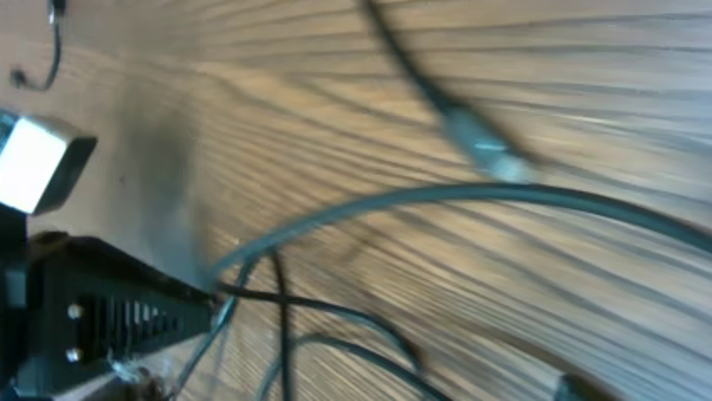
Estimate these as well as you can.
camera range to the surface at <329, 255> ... 213 millimetres
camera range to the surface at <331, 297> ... 217 millimetres
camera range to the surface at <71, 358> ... 253 millimetres
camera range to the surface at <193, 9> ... 269 millimetres
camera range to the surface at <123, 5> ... 338 millimetres
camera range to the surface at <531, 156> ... 143 millimetres
